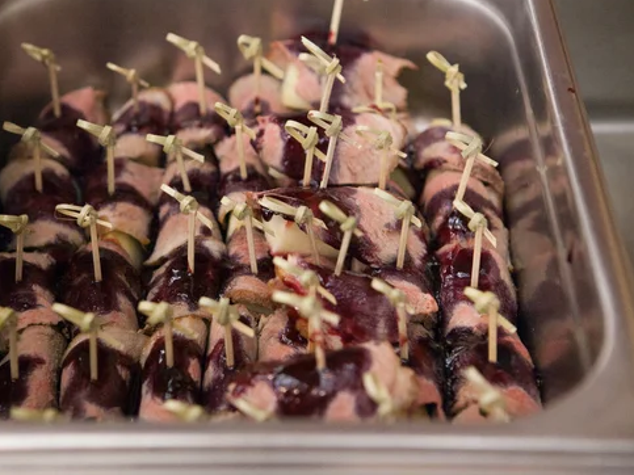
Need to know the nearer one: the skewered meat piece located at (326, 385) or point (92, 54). The skewered meat piece located at (326, 385).
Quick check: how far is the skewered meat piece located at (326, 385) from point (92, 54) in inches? 11.4 inches.
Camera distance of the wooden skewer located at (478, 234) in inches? 21.7 inches.
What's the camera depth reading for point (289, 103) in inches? 26.7 inches.
